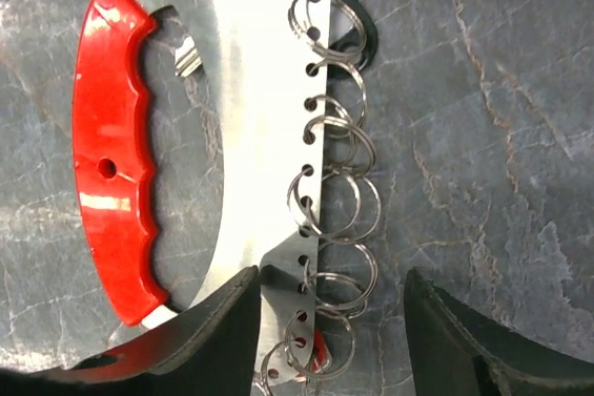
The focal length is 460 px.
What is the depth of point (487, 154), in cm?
14.0
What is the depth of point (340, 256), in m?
0.15
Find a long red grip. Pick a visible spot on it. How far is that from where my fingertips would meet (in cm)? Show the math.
Where the fingertips would meet: at (331, 275), depth ≈ 15.0 cm
Long red grip: at (110, 96), depth ≈ 14.8 cm
Ahead = object depth − fingertip depth = 14.8 − 15.0 = -0.2 cm
Right of the fingertips ≈ -7.2 cm
Down from the fingertips ≈ -5.9 cm
Straight-line distance = √(ahead² + right² + down²) = √((-0.2)² + (-7.2)² + (-5.9)²) = 9.3 cm
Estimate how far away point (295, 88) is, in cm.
13.9
